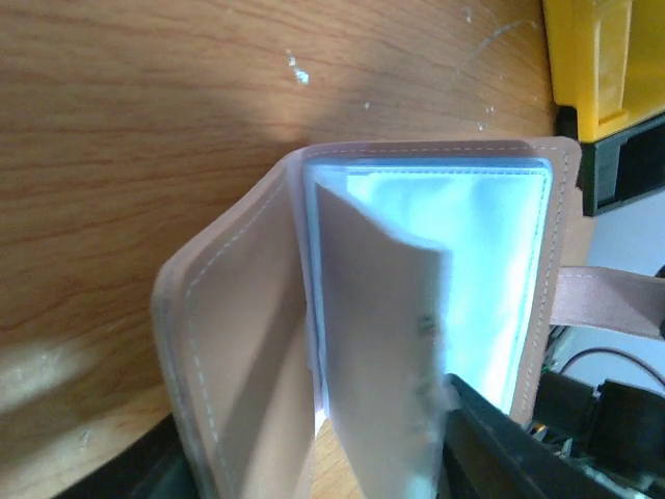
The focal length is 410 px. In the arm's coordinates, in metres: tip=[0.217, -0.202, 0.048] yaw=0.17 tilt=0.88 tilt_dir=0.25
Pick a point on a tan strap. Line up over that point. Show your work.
Tan strap: at (634, 312)
Spot straight below the gripper: (286, 371)
Error right in the picture ≈ 0.082 m
Error up in the picture ≈ 0.004 m
Picture right, in the arm's axes = (cos(yaw), sin(yaw)) = (cos(0.17), sin(0.17)) = (0.986, 0.169)
Picture up, in the arm's axes = (-sin(yaw), cos(yaw)) = (-0.169, 0.986)
Move = error right * picture right + error up * picture up = 0.082 * (0.986, 0.169) + 0.004 * (-0.169, 0.986) = (0.080, 0.018) m
Target = tip + move = (0.217, -0.202) + (0.080, 0.018) = (0.297, -0.184) m
Length of the move = sqrt(0.080^2 + 0.018^2) = 0.082 m
Lined up already (within 0.02 m)? 0.082 >= 0.02, so no
